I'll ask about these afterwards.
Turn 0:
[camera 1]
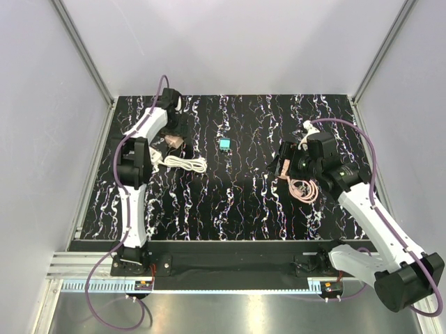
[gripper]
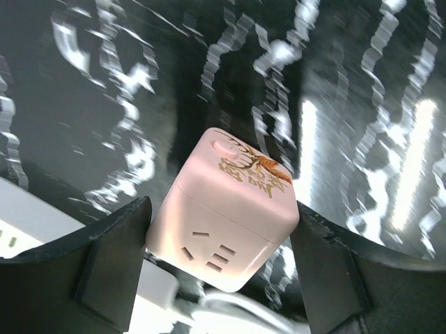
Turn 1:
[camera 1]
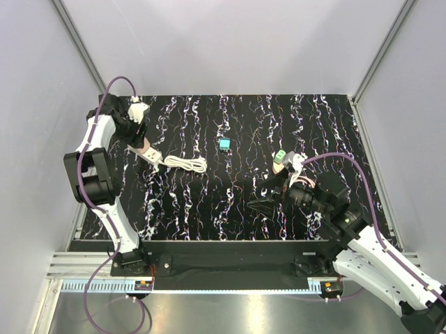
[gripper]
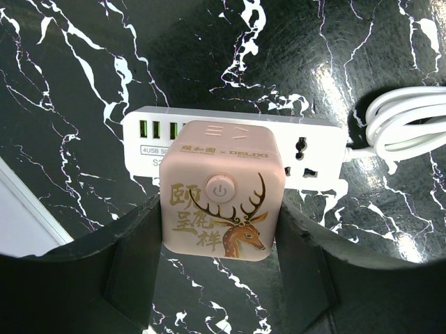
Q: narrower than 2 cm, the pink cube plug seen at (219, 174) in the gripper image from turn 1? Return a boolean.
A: false
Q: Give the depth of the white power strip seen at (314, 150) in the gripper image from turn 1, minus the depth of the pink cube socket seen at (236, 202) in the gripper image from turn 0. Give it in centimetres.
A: 8.0 cm
